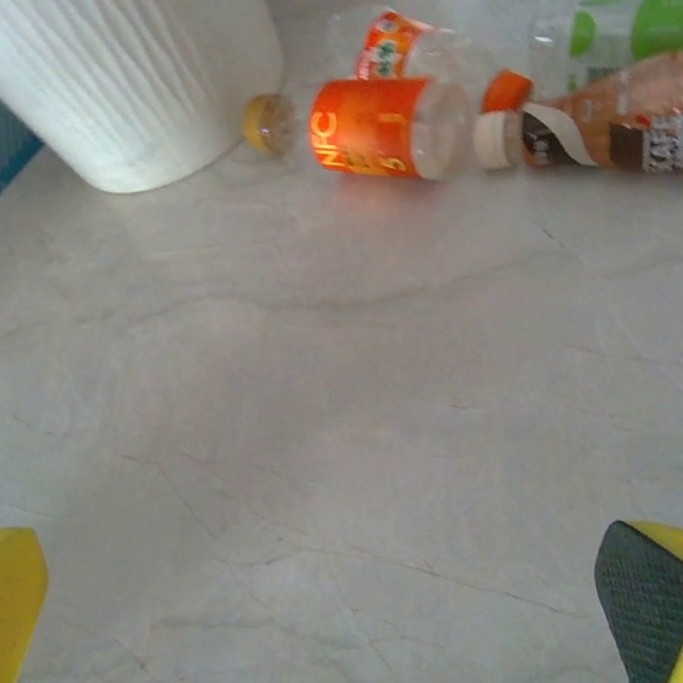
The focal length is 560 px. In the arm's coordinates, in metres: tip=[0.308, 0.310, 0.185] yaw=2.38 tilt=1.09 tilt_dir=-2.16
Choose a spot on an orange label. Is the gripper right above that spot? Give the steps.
Orange label: at (362, 120)
Spot straight below the gripper: (455, 653)
Gap right in the image ≈ -0.006 m
Gap up in the image ≈ 0.276 m
Image right, in the arm's axes = (cos(yaw), sin(yaw)) = (cos(2.38), sin(2.38)) = (-0.724, 0.690)
Image up, in the arm's axes = (-sin(yaw), cos(yaw)) = (-0.690, -0.724)
Move = gap right × image right + gap up × image up = -0.006 × (-0.724, 0.690) + 0.276 × (-0.690, -0.724) = (-0.186, -0.204) m
New position = tip + move = (0.308, 0.310) + (-0.186, -0.204) = (0.122, 0.106) m
Distance to move = √((-0.186)² + (-0.204)²) = 0.276 m
Lined up (within 0.02 m)? 0.276 ≥ 0.02, so no
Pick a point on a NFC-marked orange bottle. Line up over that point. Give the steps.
NFC-marked orange bottle: at (401, 127)
Spot straight below the gripper: (455, 653)
Gap right in the image ≈ 0.016 m (measured in the arm's xy plane; from this camera angle, the point appears left of the landing spot)
Gap up in the image ≈ 0.258 m
Image right, in the arm's axes = (cos(yaw), sin(yaw)) = (cos(2.38), sin(2.38)) = (-0.724, 0.690)
Image up, in the arm's axes = (-sin(yaw), cos(yaw)) = (-0.690, -0.724)
Move = gap right × image right + gap up × image up = 0.016 × (-0.724, 0.690) + 0.258 × (-0.690, -0.724) = (-0.190, -0.176) m
New position = tip + move = (0.308, 0.310) + (-0.190, -0.176) = (0.118, 0.134) m
Distance to move = √((-0.190)² + (-0.176)²) = 0.259 m
Lined up to begin with (within 0.02 m)? 0.259 ≥ 0.02, so no
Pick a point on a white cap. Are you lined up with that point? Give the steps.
White cap: at (497, 127)
Spot straight below the gripper: (455, 653)
Gap right in the image ≈ 0.069 m
Gap up in the image ≈ 0.264 m
Image right, in the arm's axes = (cos(yaw), sin(yaw)) = (cos(2.38), sin(2.38)) = (-0.724, 0.690)
Image up, in the arm's axes = (-sin(yaw), cos(yaw)) = (-0.690, -0.724)
Move = gap right × image right + gap up × image up = 0.069 × (-0.724, 0.690) + 0.264 × (-0.690, -0.724) = (-0.232, -0.144) m
New position = tip + move = (0.308, 0.310) + (-0.232, -0.144) = (0.076, 0.166) m
Distance to move = √((-0.232)² + (-0.144)²) = 0.273 m
Lined up (within 0.02 m)? 0.273 ≥ 0.02, so no
